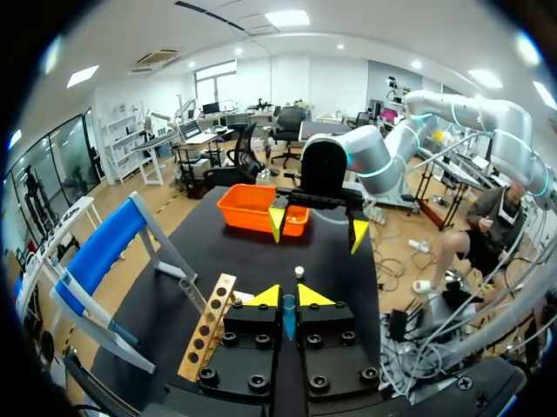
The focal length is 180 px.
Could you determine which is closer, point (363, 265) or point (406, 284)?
point (363, 265)

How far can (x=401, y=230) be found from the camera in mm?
1753

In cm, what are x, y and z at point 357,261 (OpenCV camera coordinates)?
(20.3, 12.7, 50.6)

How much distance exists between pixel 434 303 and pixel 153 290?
1.31 meters

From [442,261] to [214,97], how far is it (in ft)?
21.86

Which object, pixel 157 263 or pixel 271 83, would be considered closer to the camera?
pixel 157 263

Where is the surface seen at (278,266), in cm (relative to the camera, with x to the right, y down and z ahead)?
(-2.5, 13.3, 49.5)

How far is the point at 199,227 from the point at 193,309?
1.054ft

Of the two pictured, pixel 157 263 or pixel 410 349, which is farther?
pixel 410 349

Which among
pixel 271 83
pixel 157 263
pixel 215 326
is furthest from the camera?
pixel 271 83

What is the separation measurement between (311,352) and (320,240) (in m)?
0.52

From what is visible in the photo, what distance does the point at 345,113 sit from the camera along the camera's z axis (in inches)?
169.15

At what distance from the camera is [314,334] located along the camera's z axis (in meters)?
0.07

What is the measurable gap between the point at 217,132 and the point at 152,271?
2028 mm

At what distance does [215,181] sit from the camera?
143.9 centimetres

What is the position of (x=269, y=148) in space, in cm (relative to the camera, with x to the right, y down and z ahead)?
(-22.2, -82.9, 208.5)

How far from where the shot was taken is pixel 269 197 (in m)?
0.67

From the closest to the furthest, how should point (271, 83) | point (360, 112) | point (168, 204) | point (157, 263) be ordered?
point (157, 263), point (168, 204), point (360, 112), point (271, 83)

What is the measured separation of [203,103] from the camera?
192.19 inches

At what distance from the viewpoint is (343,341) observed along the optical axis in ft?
0.21

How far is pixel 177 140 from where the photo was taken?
3.53 meters

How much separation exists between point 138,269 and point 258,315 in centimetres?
188.8

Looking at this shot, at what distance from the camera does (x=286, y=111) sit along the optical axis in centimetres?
291.4
